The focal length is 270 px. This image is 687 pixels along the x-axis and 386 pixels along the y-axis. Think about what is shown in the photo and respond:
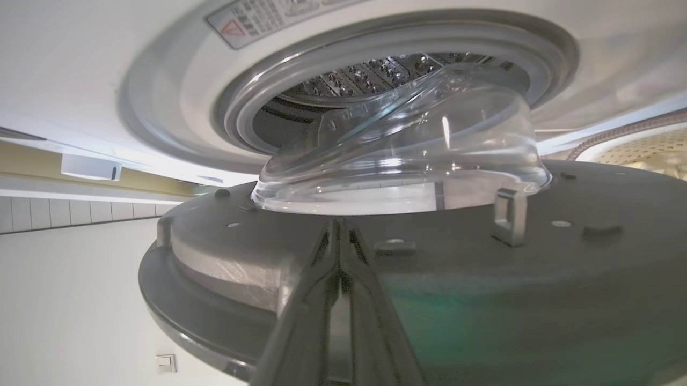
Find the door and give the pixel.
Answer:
(536, 279)

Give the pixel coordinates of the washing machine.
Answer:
[177, 108]

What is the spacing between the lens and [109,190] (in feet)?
1.18

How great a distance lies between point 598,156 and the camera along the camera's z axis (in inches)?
14.80

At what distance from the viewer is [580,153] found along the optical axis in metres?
0.39
